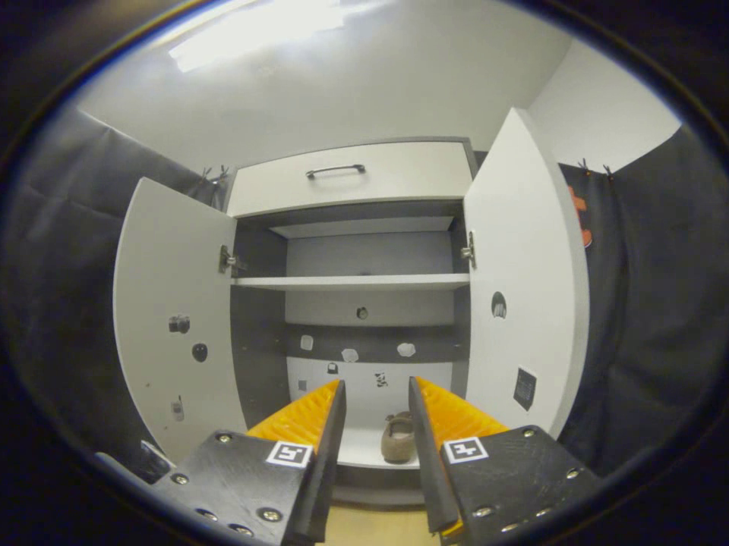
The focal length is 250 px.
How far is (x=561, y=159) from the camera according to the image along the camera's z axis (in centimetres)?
106.6

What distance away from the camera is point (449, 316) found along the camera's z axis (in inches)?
26.12

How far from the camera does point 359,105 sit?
122.6 centimetres

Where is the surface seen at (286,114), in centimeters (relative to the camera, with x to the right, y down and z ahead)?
(-48.6, -110.8, 116.7)

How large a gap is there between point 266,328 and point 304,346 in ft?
0.531

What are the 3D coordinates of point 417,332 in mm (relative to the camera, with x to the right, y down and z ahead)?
(150, 193, 673)

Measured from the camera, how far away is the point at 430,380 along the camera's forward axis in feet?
2.099

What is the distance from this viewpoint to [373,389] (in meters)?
0.665

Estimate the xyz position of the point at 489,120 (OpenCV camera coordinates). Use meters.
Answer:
(0.866, -1.240, 1.265)

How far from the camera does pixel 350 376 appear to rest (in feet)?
2.252

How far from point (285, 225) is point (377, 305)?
0.362m

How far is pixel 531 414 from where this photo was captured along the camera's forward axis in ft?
0.472

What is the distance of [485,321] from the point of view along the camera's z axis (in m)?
0.315

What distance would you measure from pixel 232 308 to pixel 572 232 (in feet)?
1.865

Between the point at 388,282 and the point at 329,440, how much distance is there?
334 mm

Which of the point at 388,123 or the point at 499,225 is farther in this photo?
the point at 388,123

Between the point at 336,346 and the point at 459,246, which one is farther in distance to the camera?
the point at 336,346

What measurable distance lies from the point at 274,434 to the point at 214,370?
0.417 meters

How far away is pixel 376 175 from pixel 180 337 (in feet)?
1.562

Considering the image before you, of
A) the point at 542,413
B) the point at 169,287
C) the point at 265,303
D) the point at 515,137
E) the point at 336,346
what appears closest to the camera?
the point at 542,413

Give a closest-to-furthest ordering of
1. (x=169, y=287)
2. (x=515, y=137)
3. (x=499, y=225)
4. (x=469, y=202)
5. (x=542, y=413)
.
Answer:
(x=542, y=413) → (x=515, y=137) → (x=499, y=225) → (x=169, y=287) → (x=469, y=202)

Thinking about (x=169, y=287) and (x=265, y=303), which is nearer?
(x=169, y=287)

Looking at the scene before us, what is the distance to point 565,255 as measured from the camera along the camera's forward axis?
0.132 meters
